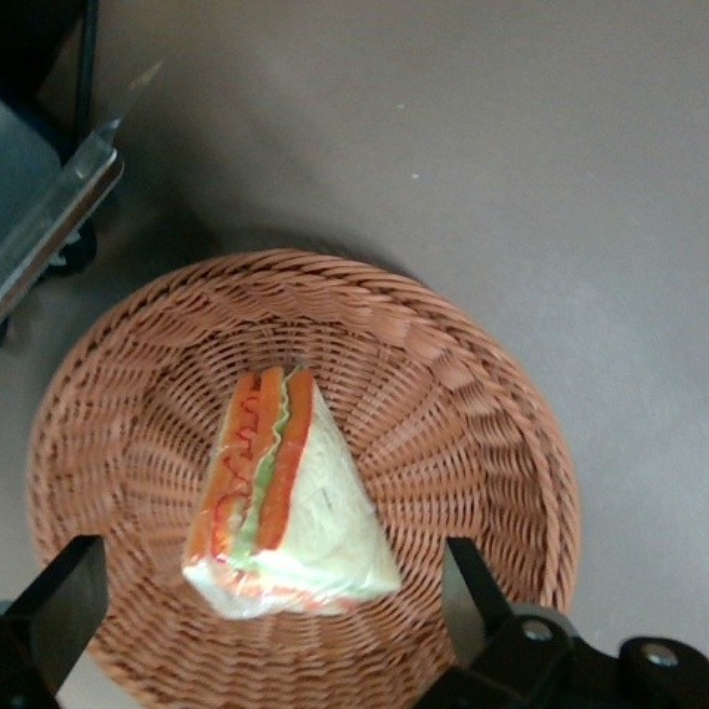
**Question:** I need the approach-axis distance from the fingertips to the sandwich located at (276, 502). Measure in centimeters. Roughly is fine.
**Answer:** 6 centimeters

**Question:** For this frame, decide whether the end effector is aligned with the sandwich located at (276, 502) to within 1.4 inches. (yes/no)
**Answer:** Yes

